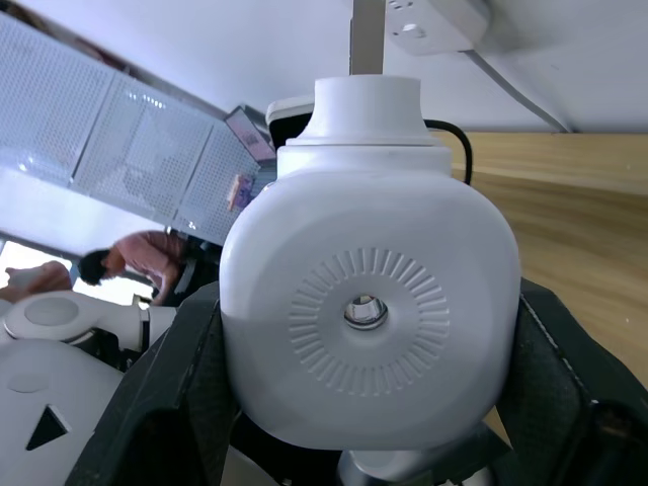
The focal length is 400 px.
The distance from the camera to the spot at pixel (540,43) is 317 mm.
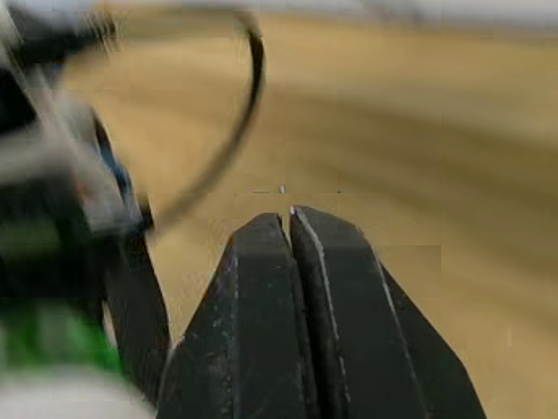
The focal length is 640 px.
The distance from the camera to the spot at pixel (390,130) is 368 mm.
